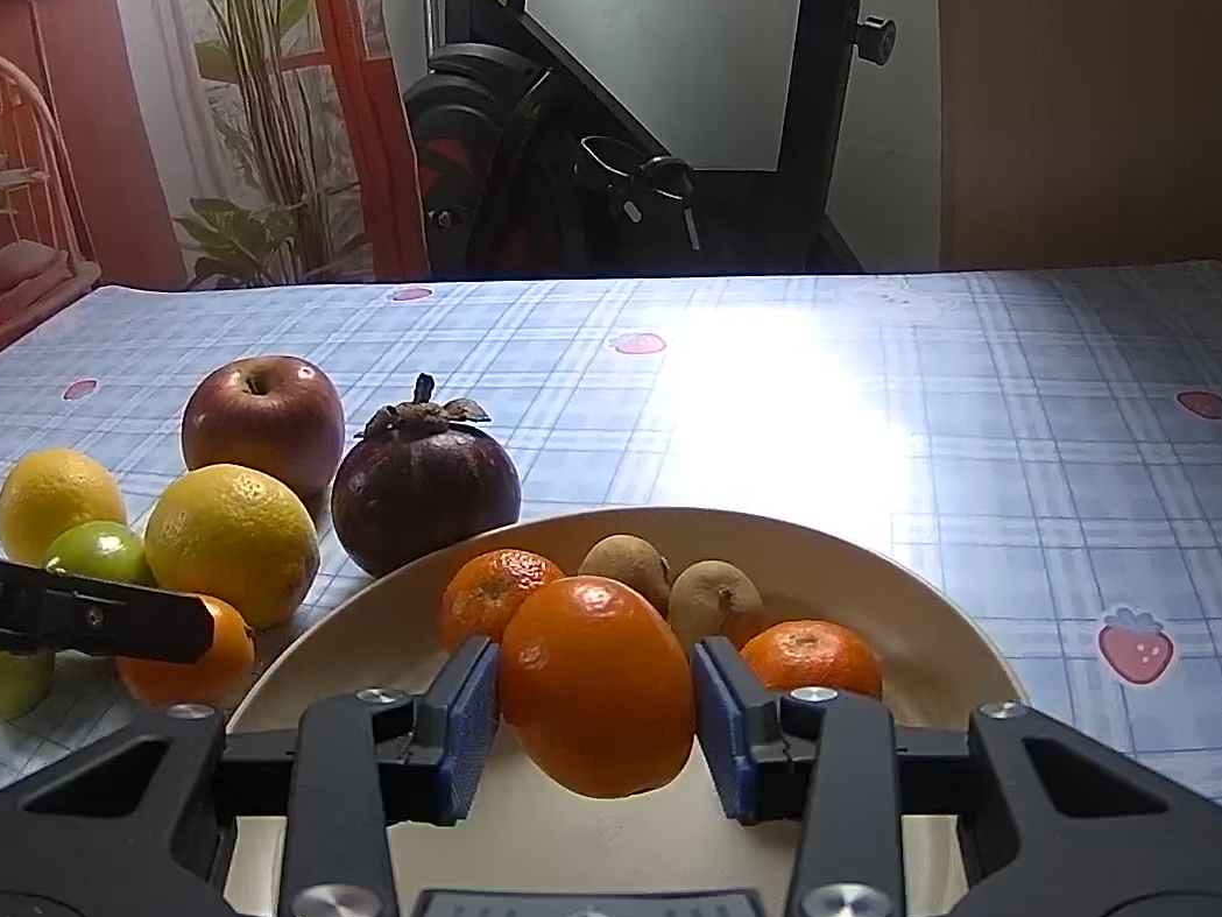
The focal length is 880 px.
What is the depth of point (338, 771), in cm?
7.8
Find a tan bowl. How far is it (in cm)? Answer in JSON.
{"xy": [528, 838], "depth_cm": 19.3}
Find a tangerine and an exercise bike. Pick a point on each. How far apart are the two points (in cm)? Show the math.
Tangerine: pixel (593, 670), depth ≈ 13.2 cm
Exercise bike: pixel (541, 176), depth ≈ 120.5 cm
Offset in the image plane ≈ 41.7 cm
Depth offset = 120.5 - 13.2 = 107.3 cm
Total distance = sqrt(offset in the image plane^2 + depth offset^2) = sqrt(41.7^2 + 107.3^2) = 115.1 cm
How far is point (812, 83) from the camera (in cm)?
88.7
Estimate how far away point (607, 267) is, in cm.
125.1
